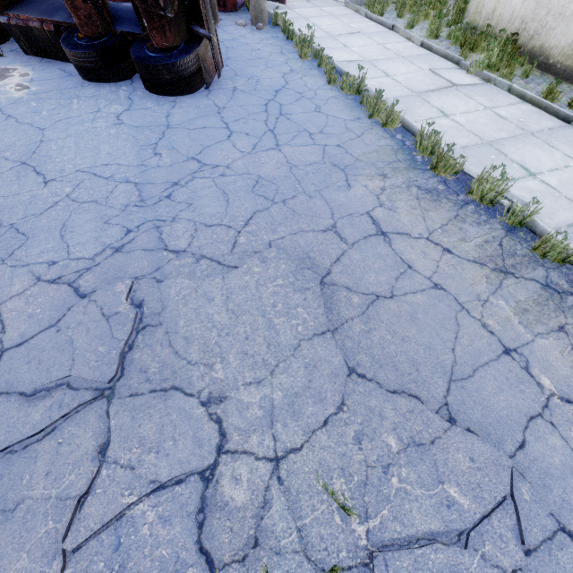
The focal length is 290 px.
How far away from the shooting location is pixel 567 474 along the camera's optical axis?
6.93ft

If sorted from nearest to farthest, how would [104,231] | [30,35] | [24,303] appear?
1. [24,303]
2. [104,231]
3. [30,35]

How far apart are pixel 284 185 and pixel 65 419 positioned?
3.48 m

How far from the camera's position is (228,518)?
1875 mm

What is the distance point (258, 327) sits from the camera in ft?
8.82

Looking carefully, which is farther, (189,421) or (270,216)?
(270,216)

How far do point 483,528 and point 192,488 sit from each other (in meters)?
1.95

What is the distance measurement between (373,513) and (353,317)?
5.00ft

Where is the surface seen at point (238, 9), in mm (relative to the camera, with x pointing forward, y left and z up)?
(9125, 1526, 8826)

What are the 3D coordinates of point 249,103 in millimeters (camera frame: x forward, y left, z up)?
(5488, 712, 3507)

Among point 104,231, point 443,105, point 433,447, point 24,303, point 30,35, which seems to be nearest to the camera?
point 433,447

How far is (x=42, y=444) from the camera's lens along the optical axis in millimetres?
2131

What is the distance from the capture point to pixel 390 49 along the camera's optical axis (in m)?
7.54

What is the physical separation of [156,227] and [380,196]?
9.71 feet

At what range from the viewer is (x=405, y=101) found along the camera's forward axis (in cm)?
573

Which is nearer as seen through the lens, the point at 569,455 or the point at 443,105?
the point at 569,455

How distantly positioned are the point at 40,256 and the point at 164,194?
156 cm

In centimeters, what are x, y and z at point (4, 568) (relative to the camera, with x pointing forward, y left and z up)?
(170, 168, -168)

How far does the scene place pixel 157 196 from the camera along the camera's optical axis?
12.5 ft

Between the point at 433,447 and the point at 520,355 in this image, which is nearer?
the point at 433,447

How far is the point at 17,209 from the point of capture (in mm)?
3592

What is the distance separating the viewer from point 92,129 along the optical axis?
4.77 metres

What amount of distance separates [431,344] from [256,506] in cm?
197
